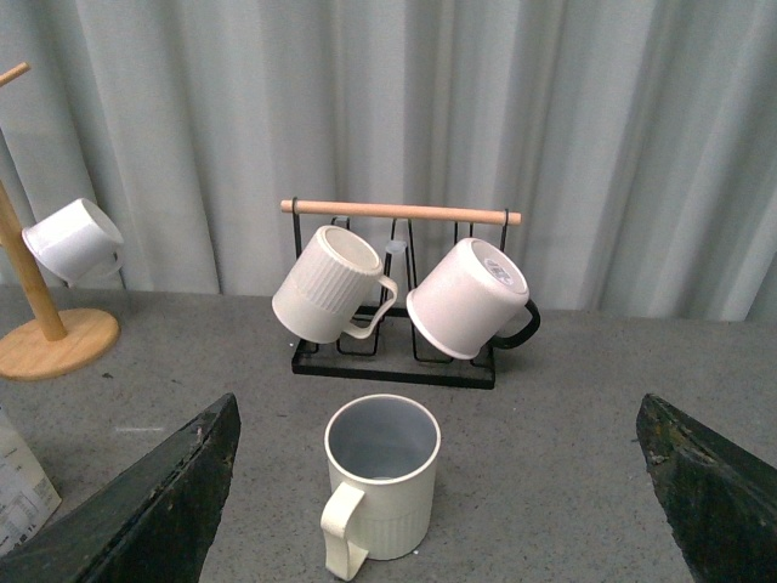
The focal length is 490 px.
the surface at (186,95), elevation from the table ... 26.7 centimetres
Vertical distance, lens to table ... 35.1 centimetres
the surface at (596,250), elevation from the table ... 8.7 centimetres
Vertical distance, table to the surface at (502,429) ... 0.0 centimetres
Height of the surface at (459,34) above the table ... 33.4 centimetres
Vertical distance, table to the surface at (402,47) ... 32.3 centimetres
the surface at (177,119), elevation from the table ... 24.2 centimetres
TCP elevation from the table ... 28.1 centimetres
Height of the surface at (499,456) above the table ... 0.0 centimetres
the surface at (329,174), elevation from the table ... 17.6 centimetres
